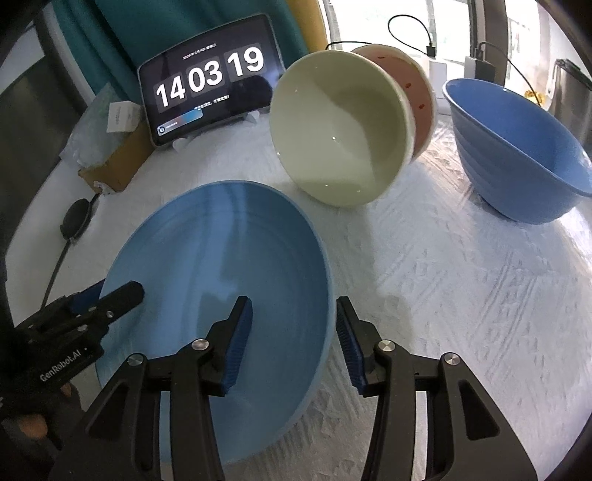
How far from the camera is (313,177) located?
18.3 cm

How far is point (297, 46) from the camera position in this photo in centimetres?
26.0

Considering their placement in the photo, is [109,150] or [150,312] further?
[109,150]

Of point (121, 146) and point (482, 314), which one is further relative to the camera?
point (121, 146)

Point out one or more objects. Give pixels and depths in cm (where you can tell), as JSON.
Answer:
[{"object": "light blue plate", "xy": [222, 281], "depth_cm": 15.3}, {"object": "white textured tabletop", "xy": [444, 296], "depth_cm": 12.0}, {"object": "deep blue bowl", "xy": [518, 155]}, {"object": "pink speckled bowl", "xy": [418, 100], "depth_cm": 12.0}, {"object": "cream bowl", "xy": [340, 137], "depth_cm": 19.0}]

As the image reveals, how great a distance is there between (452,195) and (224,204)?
190mm

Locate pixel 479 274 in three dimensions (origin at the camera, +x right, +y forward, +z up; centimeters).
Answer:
(13.1, 11.9, -2.3)

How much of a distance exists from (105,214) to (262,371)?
1.170 feet

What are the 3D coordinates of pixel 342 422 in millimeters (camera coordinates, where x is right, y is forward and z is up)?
(28, 96, -102)

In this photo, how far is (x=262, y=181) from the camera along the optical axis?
216 millimetres

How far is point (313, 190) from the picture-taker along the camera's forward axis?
18.1cm

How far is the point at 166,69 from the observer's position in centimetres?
25.1

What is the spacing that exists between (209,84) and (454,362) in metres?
0.404

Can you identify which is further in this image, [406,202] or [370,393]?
[406,202]

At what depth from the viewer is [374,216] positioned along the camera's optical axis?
0.166 metres

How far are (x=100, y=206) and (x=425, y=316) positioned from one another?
0.486 meters

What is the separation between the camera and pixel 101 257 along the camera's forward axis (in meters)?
0.223

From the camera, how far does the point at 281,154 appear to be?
0.184 meters
